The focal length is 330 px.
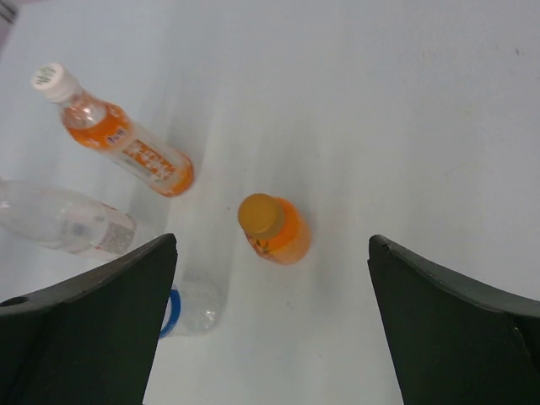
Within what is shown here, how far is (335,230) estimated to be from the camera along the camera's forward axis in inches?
15.41

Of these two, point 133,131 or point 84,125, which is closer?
point 84,125

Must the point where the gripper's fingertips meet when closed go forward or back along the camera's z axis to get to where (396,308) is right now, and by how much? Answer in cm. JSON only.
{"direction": "back", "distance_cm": 3.5}

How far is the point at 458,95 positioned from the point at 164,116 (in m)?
0.415

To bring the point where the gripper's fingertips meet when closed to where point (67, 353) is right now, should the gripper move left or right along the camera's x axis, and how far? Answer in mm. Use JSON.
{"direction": "left", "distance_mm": 44}

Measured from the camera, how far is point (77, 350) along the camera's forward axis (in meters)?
0.075

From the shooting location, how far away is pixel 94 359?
0.270 feet

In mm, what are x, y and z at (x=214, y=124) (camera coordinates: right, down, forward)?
(-87, -118, 484)

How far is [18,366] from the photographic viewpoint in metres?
0.060

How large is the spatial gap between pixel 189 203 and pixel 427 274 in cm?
39.3

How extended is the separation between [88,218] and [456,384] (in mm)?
345

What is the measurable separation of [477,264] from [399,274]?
29.0 cm

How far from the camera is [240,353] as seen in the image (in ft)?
1.241

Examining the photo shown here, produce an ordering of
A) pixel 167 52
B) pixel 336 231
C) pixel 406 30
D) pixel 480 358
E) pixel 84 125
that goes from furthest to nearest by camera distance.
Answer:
pixel 167 52, pixel 406 30, pixel 336 231, pixel 84 125, pixel 480 358

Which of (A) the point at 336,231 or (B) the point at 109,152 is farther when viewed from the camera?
(A) the point at 336,231

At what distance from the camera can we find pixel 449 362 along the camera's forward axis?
0.265ft

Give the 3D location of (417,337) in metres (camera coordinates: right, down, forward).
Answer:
(0.043, 0.040, 0.099)

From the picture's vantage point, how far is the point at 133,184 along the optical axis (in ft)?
1.606

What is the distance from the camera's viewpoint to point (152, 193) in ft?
1.561

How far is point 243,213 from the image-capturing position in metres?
0.300

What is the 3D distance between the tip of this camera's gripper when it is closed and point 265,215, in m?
0.144

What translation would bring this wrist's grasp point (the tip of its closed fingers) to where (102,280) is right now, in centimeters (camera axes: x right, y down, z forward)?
(-4.7, 0.4, -5.8)

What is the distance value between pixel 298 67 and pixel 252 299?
0.330 meters

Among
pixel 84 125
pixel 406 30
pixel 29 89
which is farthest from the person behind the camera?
pixel 29 89

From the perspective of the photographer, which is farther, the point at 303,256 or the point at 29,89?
the point at 29,89

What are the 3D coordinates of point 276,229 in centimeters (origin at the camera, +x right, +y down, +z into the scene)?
(0.2, 2.2, 29.8)
